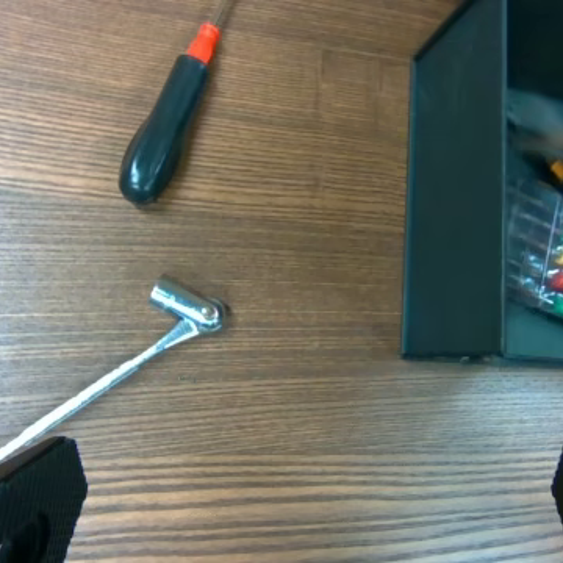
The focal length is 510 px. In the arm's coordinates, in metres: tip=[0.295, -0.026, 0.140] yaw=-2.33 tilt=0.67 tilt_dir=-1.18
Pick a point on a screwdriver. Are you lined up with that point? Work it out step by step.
Screwdriver: pixel (154, 155)
Where the gripper would land if lowered straight down: (220, 397)
Gap right in the picture ~ -0.036 m
Gap up in the picture ~ 0.108 m
Picture right, in the arm's axes = (cos(yaw), sin(yaw)) = (cos(-2.33), sin(-2.33)) = (-0.688, -0.725)
Picture up, in the arm's axes = (-sin(yaw), cos(yaw)) = (0.725, -0.688)
Move = gap right * picture right + gap up * picture up = -0.036 * (-0.688, -0.725) + 0.108 * (0.725, -0.688) = (0.103, -0.048) m
Target = tip + move = (0.295, -0.026) + (0.103, -0.048) = (0.398, -0.074) m
Distance to move = sqrt(0.103**2 + (-0.048)**2) = 0.114 m
Lined up (within 0.02 m)? 0.114 >= 0.02, so no
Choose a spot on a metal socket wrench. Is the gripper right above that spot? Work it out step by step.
Metal socket wrench: pixel (202, 311)
Where the gripper would land if lowered straight down: (220, 397)
Gap right in the picture ~ -0.012 m
Gap up in the picture ~ 0.039 m
Picture right, in the arm's axes = (cos(yaw), sin(yaw)) = (cos(-2.33), sin(-2.33)) = (-0.688, -0.725)
Picture up, in the arm's axes = (-sin(yaw), cos(yaw)) = (0.725, -0.688)
Move = gap right * picture right + gap up * picture up = -0.012 * (-0.688, -0.725) + 0.039 * (0.725, -0.688) = (0.037, -0.018) m
Target = tip + move = (0.295, -0.026) + (0.037, -0.018) = (0.332, -0.044) m
Distance to move = sqrt(0.037**2 + (-0.018)**2) = 0.041 m
Lined up (within 0.02 m)? 0.041 >= 0.02, so no
